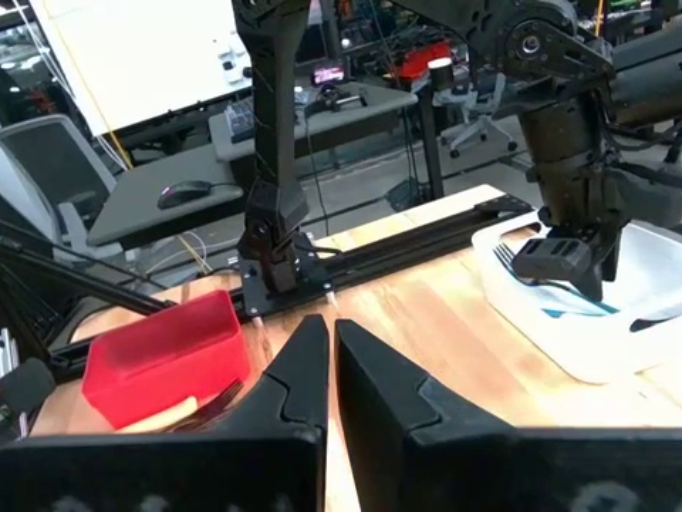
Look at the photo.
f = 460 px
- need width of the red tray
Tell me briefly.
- The true width of the red tray is 0.184m.
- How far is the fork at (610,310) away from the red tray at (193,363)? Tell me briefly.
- As the crow flies, the fork at (610,310) to the red tray at (193,363) is 0.412m.
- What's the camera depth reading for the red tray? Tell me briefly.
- Along the camera's viewing axis, the red tray is 0.508m out.
